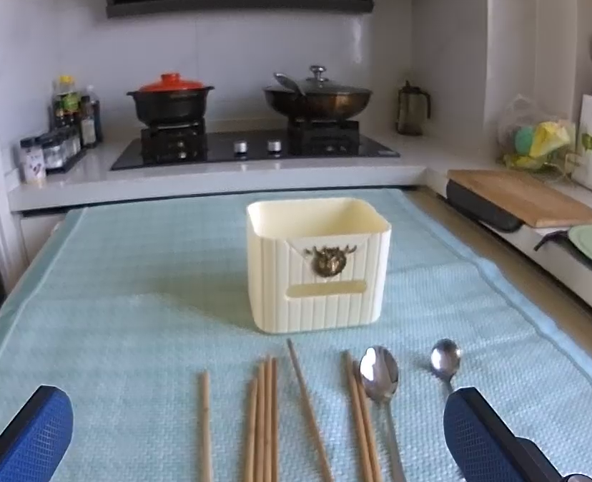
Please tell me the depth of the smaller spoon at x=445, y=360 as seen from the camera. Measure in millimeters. 453
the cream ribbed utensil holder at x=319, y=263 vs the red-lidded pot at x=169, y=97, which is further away red-lidded pot
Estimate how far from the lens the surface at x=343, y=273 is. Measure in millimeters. 501
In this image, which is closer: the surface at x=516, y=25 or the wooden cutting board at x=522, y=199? wooden cutting board at x=522, y=199
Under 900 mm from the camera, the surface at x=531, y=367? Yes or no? yes
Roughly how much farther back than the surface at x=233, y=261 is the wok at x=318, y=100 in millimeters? 438
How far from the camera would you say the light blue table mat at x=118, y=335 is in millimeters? 504
